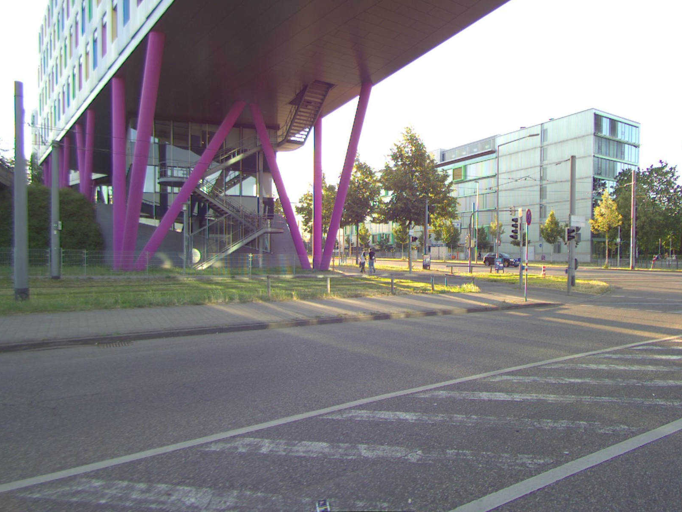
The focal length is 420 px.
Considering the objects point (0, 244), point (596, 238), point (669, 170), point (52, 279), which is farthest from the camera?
point (596, 238)

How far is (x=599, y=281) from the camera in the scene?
20.5 meters

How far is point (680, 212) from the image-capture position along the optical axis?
52.2 m

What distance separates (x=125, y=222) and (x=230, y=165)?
1273 centimetres

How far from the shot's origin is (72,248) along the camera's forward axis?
1182 inches

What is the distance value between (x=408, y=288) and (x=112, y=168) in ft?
70.1

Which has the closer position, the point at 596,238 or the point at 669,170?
the point at 669,170

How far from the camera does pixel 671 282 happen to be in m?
19.9

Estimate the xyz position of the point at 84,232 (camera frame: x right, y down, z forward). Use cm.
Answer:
(-1856, -160, 3184)

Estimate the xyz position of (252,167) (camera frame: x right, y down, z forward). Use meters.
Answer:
(-7.54, -7.34, 36.93)

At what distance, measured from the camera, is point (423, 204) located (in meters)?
37.3

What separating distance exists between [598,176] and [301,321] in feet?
264

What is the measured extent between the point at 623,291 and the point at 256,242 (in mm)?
25420

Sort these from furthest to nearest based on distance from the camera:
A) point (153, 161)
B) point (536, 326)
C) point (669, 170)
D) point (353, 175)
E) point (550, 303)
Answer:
point (669, 170)
point (353, 175)
point (153, 161)
point (550, 303)
point (536, 326)

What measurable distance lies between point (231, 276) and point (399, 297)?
12268mm

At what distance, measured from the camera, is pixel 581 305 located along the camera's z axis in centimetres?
1283

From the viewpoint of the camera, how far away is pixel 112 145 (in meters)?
27.5

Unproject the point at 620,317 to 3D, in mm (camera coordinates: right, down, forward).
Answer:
(7119, 1494, 10202)

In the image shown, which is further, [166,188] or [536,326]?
[166,188]

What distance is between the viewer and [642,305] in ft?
41.4

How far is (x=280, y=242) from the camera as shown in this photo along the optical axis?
127 ft

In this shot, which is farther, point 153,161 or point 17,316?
point 153,161

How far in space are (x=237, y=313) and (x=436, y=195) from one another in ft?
101
